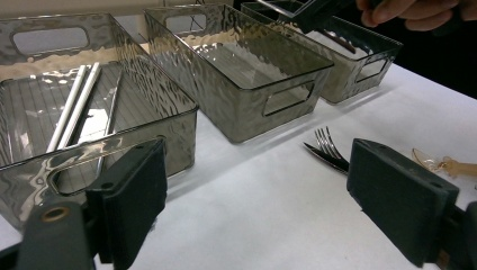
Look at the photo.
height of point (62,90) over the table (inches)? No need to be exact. Its height is 0 inches.
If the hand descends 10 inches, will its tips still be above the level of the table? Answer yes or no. No
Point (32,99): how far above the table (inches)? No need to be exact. Its height is 0 inches.
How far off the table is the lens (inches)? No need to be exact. The camera is at 8 inches.
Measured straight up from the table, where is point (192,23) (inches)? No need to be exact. Its height is 2 inches.
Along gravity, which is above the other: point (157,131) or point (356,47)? It's point (157,131).
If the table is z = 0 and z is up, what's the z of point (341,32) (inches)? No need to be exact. It's 2 inches up.
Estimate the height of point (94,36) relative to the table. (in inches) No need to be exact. It's 2 inches up.
